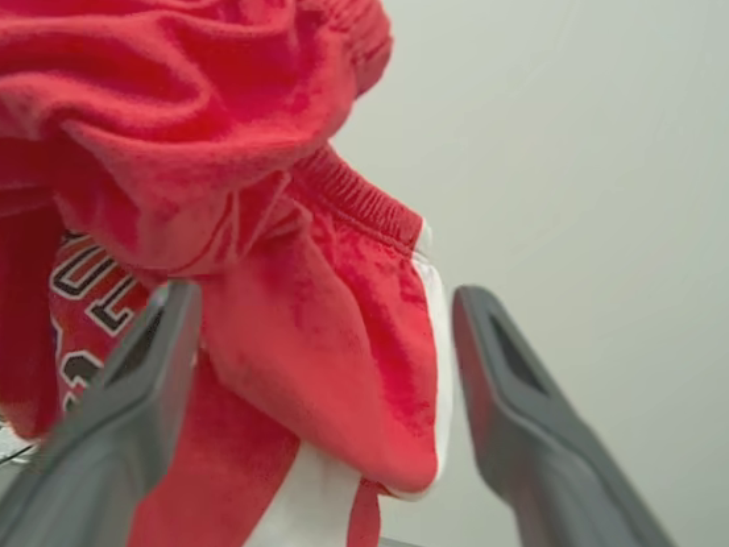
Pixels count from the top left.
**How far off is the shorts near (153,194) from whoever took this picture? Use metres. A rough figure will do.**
0.10 m

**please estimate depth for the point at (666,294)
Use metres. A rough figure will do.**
0.66 m

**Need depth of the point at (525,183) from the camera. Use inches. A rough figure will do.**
27 in

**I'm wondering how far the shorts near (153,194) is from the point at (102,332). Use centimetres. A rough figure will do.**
6 cm

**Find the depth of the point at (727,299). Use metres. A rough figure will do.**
0.64 m

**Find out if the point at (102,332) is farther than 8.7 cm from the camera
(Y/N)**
Y

